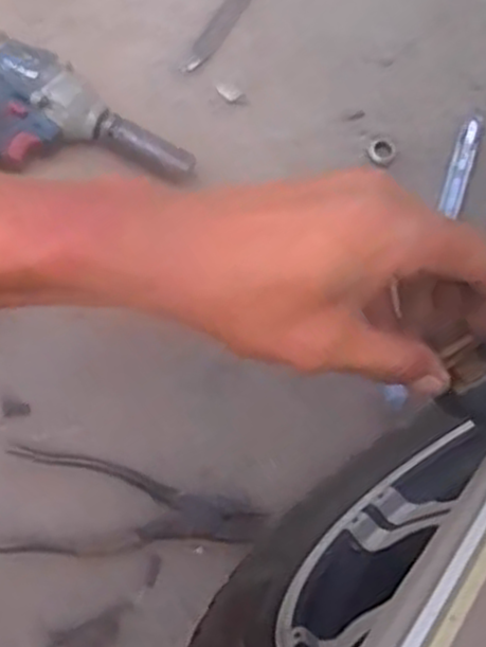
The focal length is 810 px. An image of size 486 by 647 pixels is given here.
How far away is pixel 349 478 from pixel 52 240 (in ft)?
0.864

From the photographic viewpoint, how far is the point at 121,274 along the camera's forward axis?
0.990ft

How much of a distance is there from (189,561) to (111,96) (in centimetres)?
39.5

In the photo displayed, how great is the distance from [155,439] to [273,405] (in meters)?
0.095

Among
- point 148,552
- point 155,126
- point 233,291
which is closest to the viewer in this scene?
point 233,291

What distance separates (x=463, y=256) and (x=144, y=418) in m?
0.351

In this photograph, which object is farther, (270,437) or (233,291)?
(270,437)

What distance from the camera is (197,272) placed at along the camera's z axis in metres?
0.305

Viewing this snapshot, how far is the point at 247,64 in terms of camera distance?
70.7 cm

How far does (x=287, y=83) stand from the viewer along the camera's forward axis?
70.8 centimetres

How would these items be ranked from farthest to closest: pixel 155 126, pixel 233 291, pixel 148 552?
pixel 155 126
pixel 148 552
pixel 233 291

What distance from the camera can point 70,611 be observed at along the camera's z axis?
552mm

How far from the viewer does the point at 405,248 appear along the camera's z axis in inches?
11.93

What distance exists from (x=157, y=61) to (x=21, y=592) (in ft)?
1.477

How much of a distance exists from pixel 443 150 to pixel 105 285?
48.9 centimetres

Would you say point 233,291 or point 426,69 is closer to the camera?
point 233,291

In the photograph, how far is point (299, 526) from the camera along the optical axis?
0.456 m

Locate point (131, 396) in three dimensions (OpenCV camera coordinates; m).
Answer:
(-0.086, 0.056, 0.614)

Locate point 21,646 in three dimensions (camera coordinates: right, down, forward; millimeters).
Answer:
(-151, 220, 540)

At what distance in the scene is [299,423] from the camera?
619mm

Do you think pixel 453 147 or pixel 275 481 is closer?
pixel 275 481

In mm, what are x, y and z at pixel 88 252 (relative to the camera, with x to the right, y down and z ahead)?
(-58, -26, 299)

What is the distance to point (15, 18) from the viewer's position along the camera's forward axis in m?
0.704
